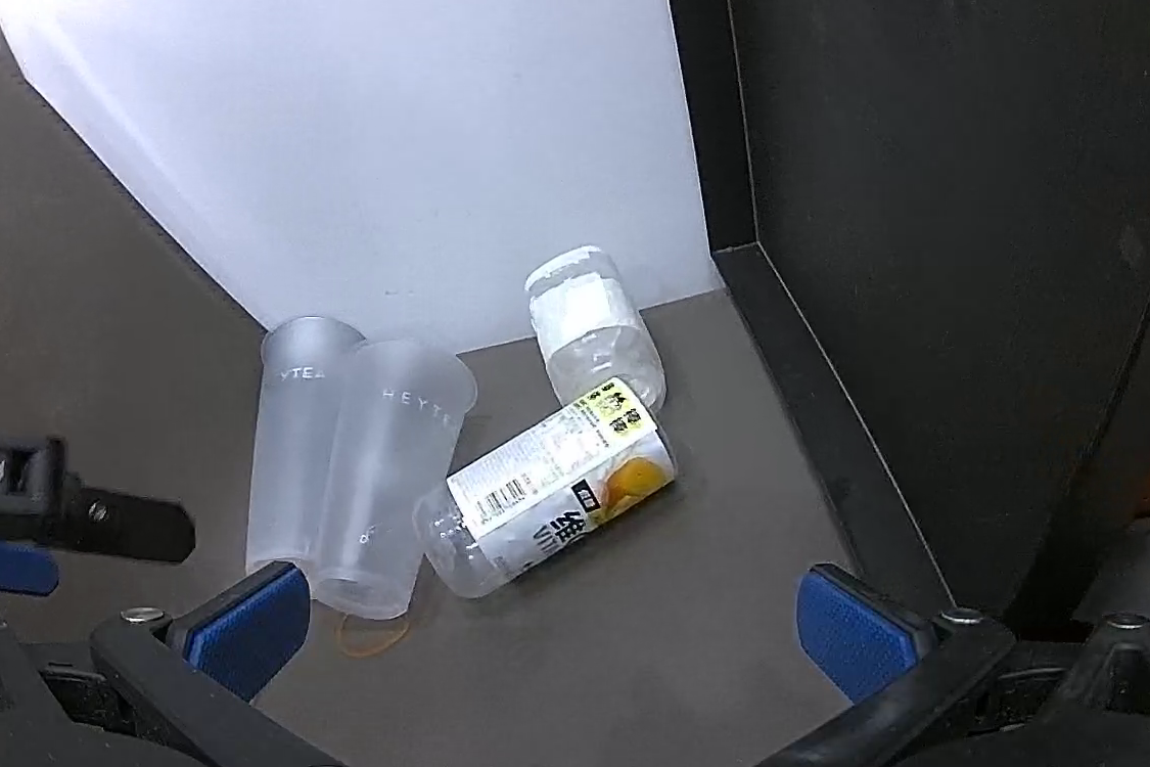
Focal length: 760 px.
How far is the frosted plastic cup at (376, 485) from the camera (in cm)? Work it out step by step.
Real span ≈ 14.1 cm
Endpoints: (337, 608), (422, 345)
Span in pixels = √((422 − 337)² + (608 − 345)²) = 276 px
Distance = focal length × real span / span in pixels = 760 × 14.1 / 276 = 38.8 cm
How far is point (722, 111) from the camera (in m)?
0.38
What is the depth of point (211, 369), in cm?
45.0
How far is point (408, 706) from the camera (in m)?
0.30
